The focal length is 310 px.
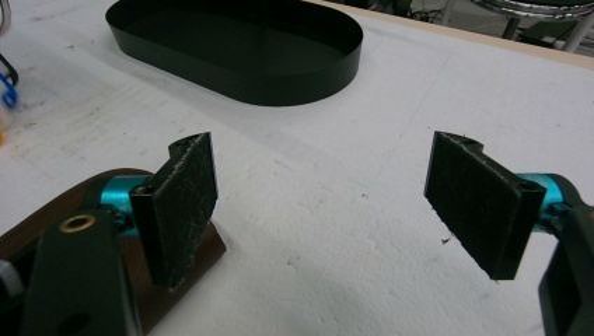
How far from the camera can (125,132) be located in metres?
0.24

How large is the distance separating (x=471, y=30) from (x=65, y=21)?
2.02 metres

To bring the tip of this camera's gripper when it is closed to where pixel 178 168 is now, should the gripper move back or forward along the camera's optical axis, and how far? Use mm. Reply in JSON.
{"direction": "back", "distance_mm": 30}

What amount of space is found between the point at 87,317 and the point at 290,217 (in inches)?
5.42

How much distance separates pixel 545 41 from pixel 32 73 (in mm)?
2106

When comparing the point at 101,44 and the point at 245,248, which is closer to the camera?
the point at 245,248

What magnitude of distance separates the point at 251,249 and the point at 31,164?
0.582 ft

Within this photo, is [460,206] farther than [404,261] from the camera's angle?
No

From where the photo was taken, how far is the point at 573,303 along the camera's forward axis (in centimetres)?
6.1

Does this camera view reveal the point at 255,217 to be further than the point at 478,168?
Yes

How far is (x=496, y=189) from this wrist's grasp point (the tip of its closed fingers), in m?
0.06

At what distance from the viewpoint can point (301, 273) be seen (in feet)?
0.52

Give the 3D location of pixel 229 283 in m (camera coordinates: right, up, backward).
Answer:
(-0.034, -0.059, -0.154)

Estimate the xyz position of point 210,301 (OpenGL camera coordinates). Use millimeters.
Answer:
(-42, -66, -148)

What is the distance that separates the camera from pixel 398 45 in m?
0.33

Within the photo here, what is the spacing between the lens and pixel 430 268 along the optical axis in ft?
0.52

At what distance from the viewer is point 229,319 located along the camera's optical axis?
14.3cm

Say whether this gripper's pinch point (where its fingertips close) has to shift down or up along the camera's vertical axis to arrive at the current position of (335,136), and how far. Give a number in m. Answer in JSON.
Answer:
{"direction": "up", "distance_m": 0.030}

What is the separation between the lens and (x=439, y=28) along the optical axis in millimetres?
368

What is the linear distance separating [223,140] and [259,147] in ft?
0.10

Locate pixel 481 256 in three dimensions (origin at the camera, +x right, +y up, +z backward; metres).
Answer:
(0.051, -0.025, -0.083)

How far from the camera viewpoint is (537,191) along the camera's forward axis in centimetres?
7.0

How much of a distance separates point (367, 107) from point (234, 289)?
175mm

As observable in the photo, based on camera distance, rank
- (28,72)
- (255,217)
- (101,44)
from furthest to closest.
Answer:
(101,44), (28,72), (255,217)

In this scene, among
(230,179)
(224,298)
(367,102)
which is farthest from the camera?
(367,102)

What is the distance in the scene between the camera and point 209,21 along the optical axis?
37.8cm

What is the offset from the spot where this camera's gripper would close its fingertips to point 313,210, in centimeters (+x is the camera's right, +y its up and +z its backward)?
(0.1, -1.9, -7.1)
